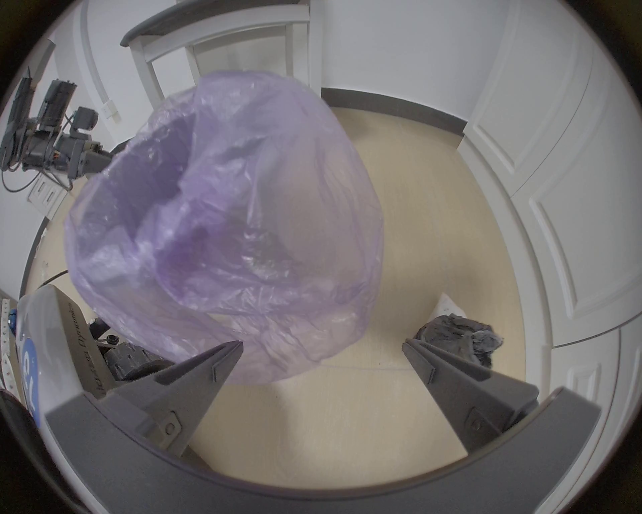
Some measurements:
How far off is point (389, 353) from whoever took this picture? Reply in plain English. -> 24.8cm.
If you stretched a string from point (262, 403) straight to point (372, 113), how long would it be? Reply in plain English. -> Just about 107.2cm.
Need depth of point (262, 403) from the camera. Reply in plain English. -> It's roughly 20.9cm from the lens.
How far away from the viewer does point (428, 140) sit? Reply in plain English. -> Roughly 57.5cm from the viewpoint.
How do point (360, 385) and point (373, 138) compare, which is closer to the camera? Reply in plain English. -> That would be point (360, 385).
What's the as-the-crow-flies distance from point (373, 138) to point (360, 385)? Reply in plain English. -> Close to 71.6cm.
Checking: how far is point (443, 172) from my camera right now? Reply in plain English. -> The depth is 47.1cm.
